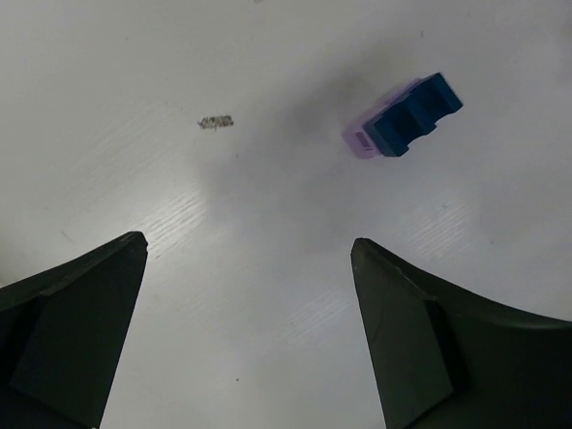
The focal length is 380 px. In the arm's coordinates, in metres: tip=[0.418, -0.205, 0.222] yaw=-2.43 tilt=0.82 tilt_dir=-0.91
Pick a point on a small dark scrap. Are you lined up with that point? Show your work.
Small dark scrap: pixel (214, 123)
Spot straight below the gripper: (246, 204)
Error right in the picture: about -0.030 m
Error up in the picture: about 0.074 m
Picture right, in the arm's axes = (cos(yaw), sin(yaw)) = (cos(-2.43), sin(-2.43)) = (-0.757, -0.653)
Picture up, in the arm's axes = (-sin(yaw), cos(yaw)) = (0.653, -0.757)
Move = error right * picture right + error up * picture up = -0.030 * (-0.757, -0.653) + 0.074 * (0.653, -0.757) = (0.071, -0.036) m
Target = tip + move = (0.418, -0.205) + (0.071, -0.036) = (0.489, -0.241) m
Length of the move = sqrt(0.071^2 + (-0.036)^2) = 0.080 m
Lined up (within 0.02 m)? 0.080 >= 0.02, so no
